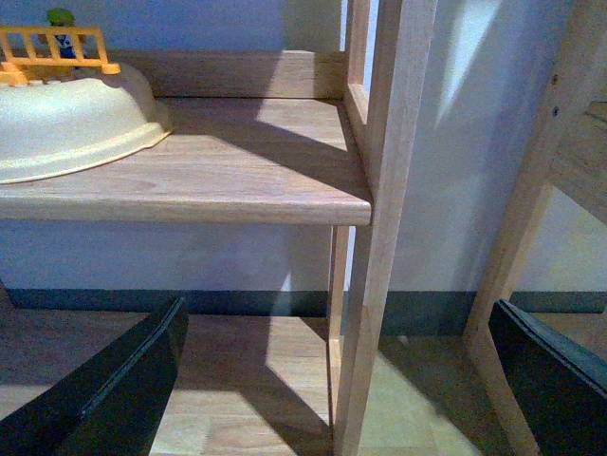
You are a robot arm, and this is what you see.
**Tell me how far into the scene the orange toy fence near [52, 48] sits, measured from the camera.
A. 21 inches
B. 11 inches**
B

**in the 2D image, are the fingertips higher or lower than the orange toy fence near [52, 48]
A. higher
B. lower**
B

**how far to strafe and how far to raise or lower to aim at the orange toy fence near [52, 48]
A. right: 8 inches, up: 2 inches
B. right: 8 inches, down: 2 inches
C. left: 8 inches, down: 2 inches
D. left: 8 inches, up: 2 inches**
D

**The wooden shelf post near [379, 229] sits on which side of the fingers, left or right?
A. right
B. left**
A

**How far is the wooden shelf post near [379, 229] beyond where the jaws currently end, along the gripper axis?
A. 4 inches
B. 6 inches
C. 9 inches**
B

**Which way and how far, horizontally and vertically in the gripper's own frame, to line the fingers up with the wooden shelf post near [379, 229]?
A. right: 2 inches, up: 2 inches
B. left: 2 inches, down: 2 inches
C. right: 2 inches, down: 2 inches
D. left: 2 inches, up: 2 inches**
C

